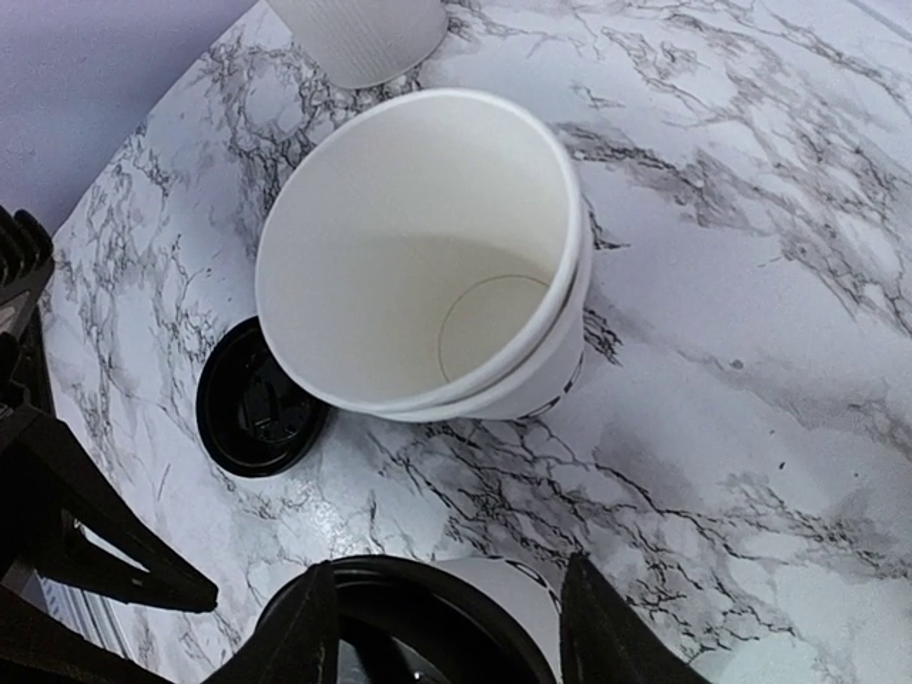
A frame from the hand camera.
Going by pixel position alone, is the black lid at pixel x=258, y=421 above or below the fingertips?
Above

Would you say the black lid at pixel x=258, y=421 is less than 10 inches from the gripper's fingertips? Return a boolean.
True

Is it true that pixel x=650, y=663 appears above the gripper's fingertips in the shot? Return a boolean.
False

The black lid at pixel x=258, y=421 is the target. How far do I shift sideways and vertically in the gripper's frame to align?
4.1 inches to the left; 2.7 inches down

